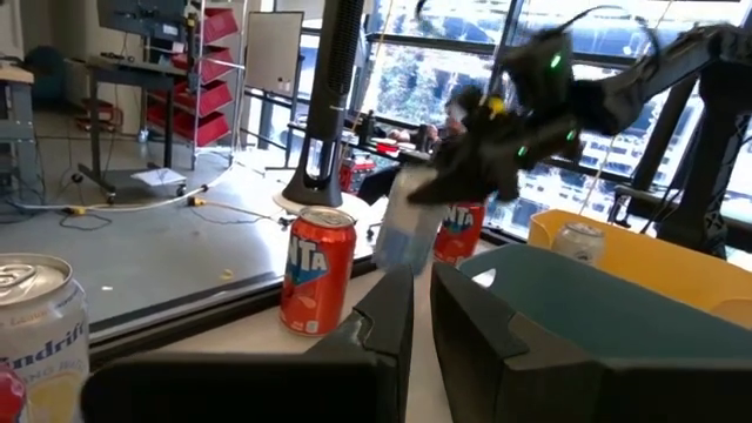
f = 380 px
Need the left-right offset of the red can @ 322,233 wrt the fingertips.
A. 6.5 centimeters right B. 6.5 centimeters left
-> B
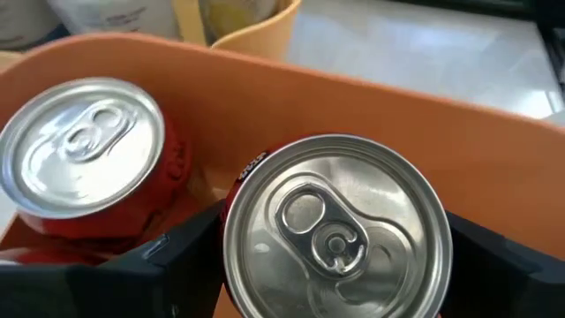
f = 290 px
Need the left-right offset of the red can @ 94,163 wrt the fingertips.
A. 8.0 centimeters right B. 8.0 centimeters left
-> B
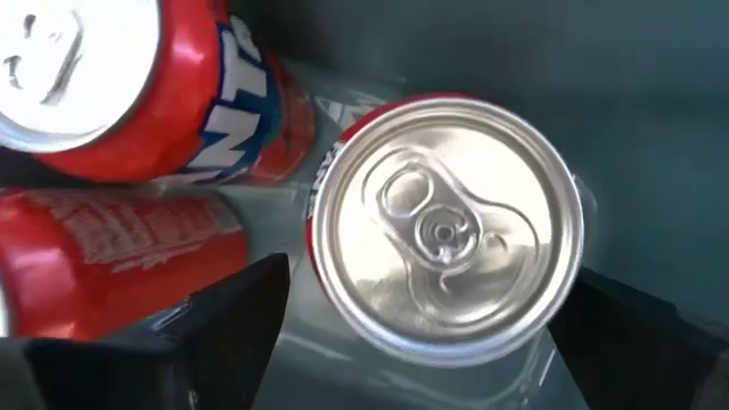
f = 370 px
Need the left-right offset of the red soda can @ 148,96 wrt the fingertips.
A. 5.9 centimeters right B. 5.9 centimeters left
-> B
